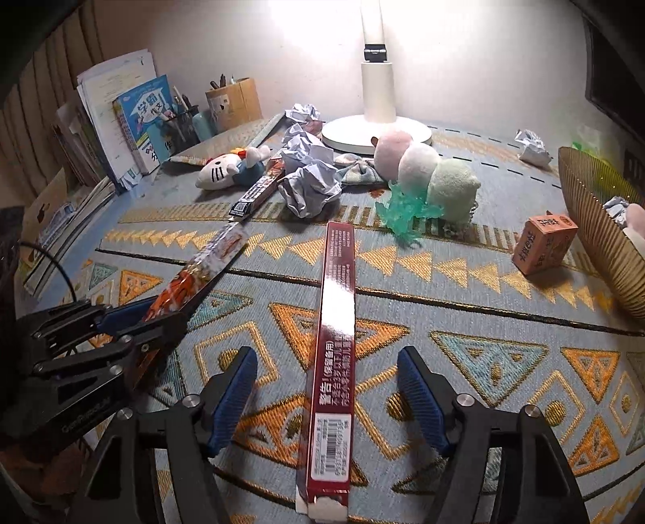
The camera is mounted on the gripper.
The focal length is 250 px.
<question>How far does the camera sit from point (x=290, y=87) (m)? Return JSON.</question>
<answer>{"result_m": 0.347}</answer>
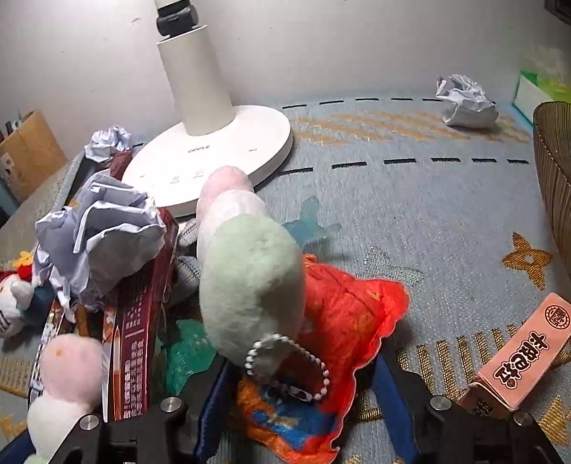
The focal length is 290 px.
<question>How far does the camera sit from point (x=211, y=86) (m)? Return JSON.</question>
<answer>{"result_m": 0.229}</answer>
